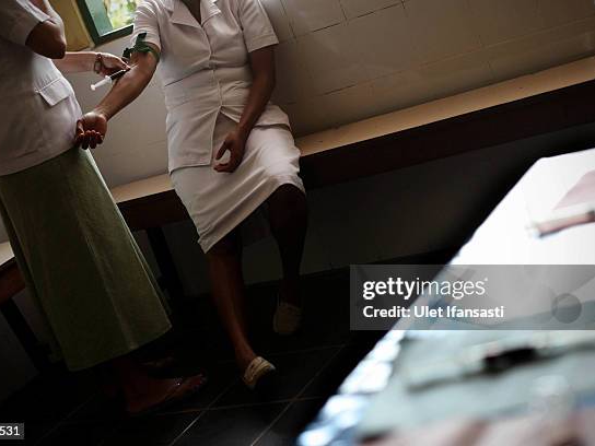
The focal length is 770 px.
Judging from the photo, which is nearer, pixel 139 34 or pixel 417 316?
pixel 417 316

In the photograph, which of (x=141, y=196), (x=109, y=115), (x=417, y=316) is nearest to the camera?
(x=417, y=316)

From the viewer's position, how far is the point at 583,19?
10.6 ft

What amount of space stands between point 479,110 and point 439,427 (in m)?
2.50

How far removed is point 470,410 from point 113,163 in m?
3.74

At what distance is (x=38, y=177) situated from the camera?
2.84 meters

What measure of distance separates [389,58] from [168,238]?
1.57 metres

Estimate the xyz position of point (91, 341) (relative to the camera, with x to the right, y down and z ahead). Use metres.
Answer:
(-0.81, 0.47, 3.01)

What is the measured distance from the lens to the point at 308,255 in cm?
389

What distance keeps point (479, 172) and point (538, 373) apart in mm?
2945

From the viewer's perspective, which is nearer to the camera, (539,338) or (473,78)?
(539,338)

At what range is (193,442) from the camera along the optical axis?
2733mm

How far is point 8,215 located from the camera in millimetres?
2981

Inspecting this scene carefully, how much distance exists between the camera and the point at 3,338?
4.02 meters

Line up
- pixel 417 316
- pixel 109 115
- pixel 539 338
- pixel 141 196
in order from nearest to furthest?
pixel 539 338 → pixel 417 316 → pixel 109 115 → pixel 141 196

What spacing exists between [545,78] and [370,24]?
2.67 ft

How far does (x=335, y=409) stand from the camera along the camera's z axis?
2.62 ft

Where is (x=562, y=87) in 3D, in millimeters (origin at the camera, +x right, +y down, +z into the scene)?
(995, -507, 2897)

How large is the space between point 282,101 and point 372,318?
1461mm

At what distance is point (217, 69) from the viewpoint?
3.34 m

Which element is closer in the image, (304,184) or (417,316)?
(417,316)

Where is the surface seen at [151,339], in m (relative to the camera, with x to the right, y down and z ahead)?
(-0.58, 0.46, 3.05)

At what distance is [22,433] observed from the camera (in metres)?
3.47
